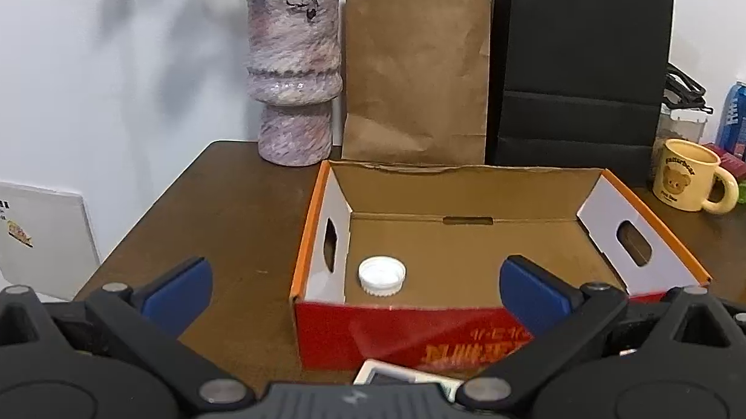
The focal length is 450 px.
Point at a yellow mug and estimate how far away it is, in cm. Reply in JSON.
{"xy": [687, 172], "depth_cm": 50.0}
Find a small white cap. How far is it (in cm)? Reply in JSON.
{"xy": [381, 272], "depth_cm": 38.6}
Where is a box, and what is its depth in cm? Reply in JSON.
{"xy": [451, 224], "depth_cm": 49.4}
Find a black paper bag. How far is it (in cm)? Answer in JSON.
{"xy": [579, 24], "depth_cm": 52.8}
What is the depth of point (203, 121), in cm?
74.2
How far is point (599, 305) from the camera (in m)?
0.08
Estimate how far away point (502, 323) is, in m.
0.27
